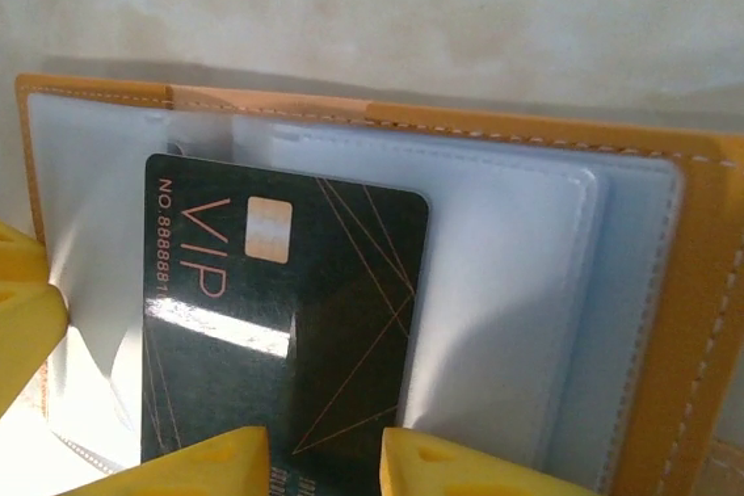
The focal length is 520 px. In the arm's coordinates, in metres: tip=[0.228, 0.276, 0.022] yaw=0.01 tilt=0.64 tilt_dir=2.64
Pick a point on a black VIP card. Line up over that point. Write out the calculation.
Black VIP card: at (281, 273)
Spot straight below the gripper: (329, 452)
Error right in the image ≈ -0.009 m
Error up in the image ≈ 0.033 m
Image right, in the arm's axes = (cos(yaw), sin(yaw)) = (cos(0.01), sin(0.01)) = (1.000, 0.010)
Image up, in the arm's axes = (-sin(yaw), cos(yaw)) = (-0.010, 1.000)
Move = error right × image right + error up × image up = -0.009 × (1.000, 0.010) + 0.033 × (-0.010, 1.000) = (-0.009, 0.033) m
New position = tip + move = (0.228, 0.276) + (-0.009, 0.033) = (0.219, 0.309) m
Length of the move = √((-0.009)² + 0.033²) = 0.034 m
Lined up already (within 0.02 m)? 0.034 ≥ 0.02, so no
